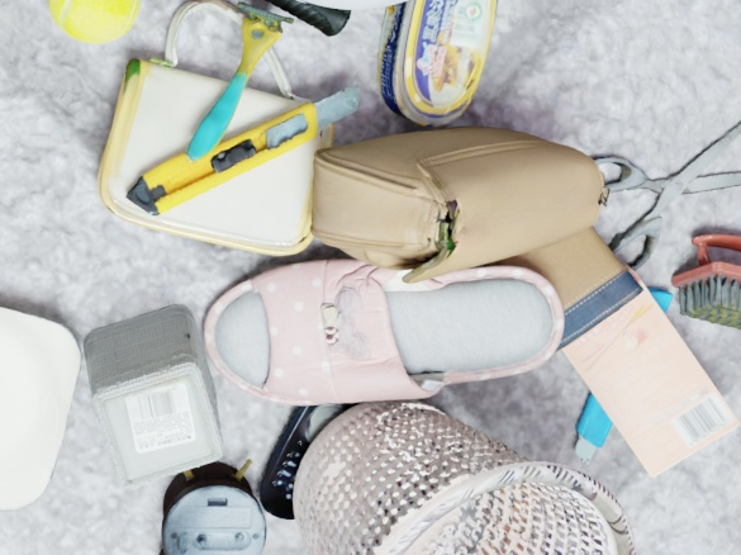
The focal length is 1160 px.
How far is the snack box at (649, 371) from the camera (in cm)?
94.1
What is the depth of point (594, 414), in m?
0.958
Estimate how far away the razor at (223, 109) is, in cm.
83.1
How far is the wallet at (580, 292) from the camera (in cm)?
91.3
